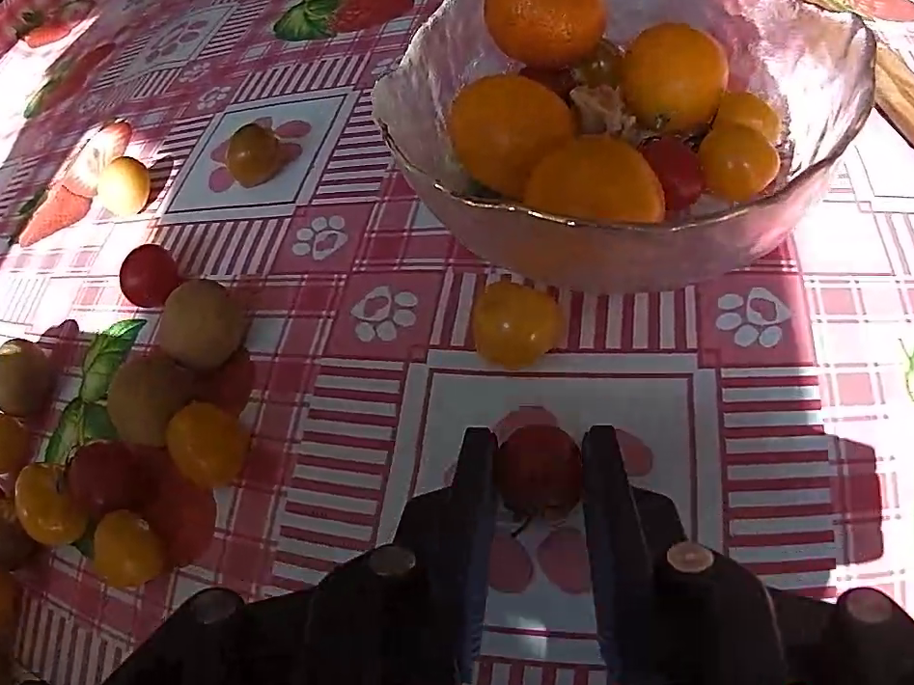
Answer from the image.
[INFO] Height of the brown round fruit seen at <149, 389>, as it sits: 2 cm.
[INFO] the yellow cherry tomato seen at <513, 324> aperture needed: 2 cm.
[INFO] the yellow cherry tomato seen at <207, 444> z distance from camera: 12 cm.
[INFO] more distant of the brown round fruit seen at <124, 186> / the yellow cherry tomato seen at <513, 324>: The brown round fruit.
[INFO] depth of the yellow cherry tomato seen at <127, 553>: 11 cm.
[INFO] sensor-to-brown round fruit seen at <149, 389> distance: 13 cm.
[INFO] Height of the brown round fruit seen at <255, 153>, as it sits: 2 cm.
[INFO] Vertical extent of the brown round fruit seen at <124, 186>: 2 cm.
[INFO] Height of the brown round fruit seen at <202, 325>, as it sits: 2 cm.
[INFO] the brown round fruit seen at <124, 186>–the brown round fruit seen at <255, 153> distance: 6 cm.
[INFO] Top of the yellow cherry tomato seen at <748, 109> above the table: 2 cm.
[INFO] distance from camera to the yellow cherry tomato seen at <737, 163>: 15 cm.
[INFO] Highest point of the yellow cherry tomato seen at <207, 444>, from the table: 2 cm.
